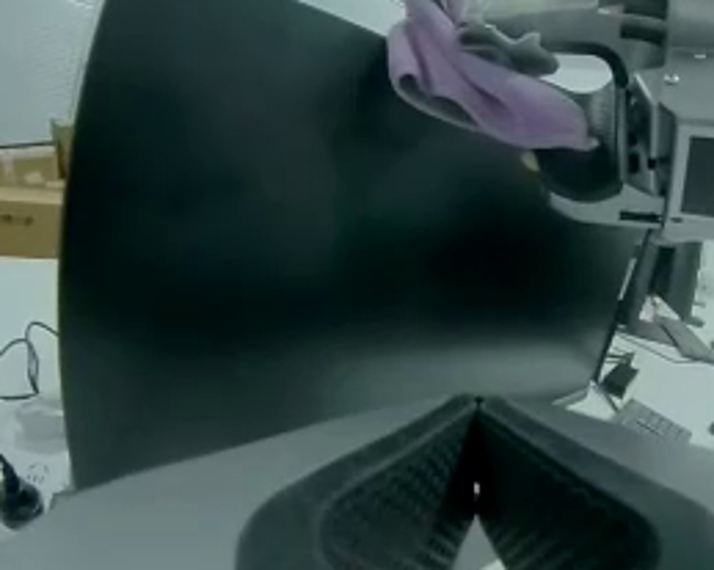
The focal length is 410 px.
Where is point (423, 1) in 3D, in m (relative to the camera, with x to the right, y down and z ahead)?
(0.031, -0.161, 0.201)

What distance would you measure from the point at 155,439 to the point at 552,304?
1.155 feet

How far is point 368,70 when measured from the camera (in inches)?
8.65

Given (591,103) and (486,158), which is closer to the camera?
(591,103)

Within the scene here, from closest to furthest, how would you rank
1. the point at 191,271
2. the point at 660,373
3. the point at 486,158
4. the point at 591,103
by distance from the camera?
the point at 591,103
the point at 191,271
the point at 486,158
the point at 660,373

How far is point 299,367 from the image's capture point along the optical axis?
0.281 meters

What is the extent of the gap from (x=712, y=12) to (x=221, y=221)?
0.255 meters

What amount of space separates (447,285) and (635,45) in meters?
0.212

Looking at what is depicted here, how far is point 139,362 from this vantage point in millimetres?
233

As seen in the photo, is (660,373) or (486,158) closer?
(486,158)

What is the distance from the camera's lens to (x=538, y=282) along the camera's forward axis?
1.208ft

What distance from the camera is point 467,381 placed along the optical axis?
0.371 meters

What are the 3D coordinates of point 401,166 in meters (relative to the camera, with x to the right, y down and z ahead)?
(0.026, -0.074, 0.255)

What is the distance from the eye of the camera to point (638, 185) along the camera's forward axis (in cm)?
15.2

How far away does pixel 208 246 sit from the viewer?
0.225 m

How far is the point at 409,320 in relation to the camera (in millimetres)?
309

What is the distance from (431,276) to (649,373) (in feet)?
2.939

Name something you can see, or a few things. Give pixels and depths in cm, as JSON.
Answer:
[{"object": "broad dark panel", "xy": [301, 243], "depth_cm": 24.8}]
